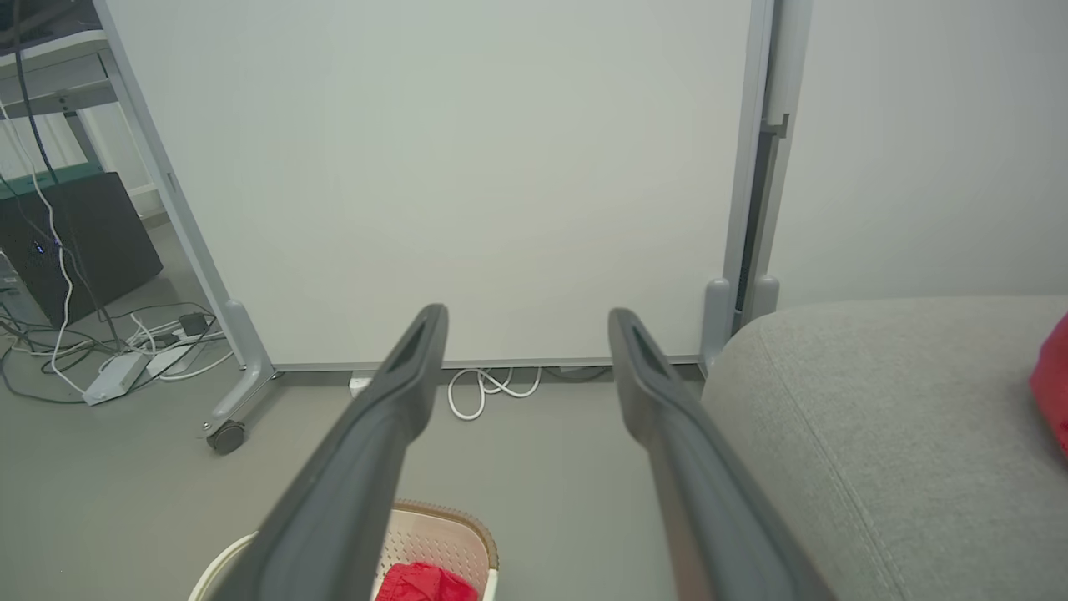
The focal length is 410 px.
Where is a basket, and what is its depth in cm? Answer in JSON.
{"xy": [435, 533], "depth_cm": 47.7}
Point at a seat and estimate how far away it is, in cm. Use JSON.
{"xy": [884, 401], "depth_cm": 28.1}
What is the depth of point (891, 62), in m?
0.53
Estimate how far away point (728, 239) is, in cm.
67.7
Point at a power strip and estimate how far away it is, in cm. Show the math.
Location: (117, 367)
Edges: (96, 403), (136, 352)
Size in pixels = √((136 - 96)² + (403 - 352)²) = 65 px
Physical size ≈ 17.4 cm
Distance from the camera = focal length × physical size / size in pixels = 410 × 17.4 / 65 = 109.8 cm
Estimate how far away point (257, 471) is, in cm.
74.3
